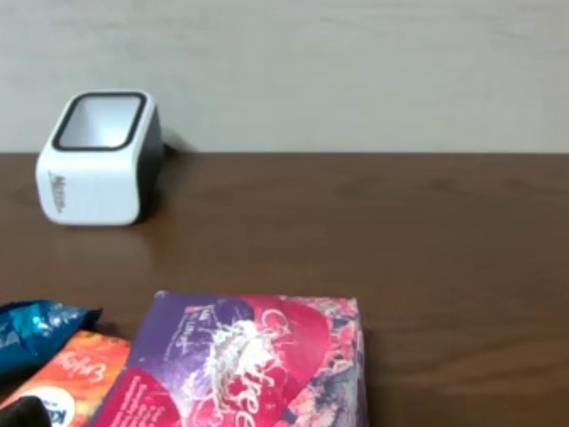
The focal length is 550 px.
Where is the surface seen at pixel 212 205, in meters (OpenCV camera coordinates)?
(-0.066, -0.007, 0.514)

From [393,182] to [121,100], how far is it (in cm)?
26.8

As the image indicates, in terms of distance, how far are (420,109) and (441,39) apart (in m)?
0.071

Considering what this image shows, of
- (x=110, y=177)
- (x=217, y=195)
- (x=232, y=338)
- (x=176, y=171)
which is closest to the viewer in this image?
(x=232, y=338)

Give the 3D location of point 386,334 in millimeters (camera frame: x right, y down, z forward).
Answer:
(67, 79, 352)

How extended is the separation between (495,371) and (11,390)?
0.943 feet

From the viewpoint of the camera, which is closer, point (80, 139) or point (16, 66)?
point (80, 139)

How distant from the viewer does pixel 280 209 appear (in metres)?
0.505

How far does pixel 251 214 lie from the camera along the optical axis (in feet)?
1.634

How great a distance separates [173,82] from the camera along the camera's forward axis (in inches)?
22.84

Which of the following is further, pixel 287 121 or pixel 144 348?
pixel 287 121

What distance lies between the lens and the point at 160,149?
54.9 cm

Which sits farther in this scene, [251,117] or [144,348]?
[251,117]

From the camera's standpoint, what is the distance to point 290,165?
586 millimetres

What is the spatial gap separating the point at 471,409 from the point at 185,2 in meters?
0.441

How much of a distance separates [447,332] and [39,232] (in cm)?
35.3

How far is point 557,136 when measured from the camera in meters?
0.558

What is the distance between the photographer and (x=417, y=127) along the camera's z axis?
57.2cm

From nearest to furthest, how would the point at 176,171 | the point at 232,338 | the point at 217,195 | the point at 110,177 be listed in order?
the point at 232,338 → the point at 110,177 → the point at 217,195 → the point at 176,171

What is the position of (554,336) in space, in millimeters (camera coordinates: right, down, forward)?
(175, 79, 342)

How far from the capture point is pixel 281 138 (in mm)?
596

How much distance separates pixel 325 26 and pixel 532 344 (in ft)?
1.142

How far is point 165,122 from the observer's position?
60.3 centimetres
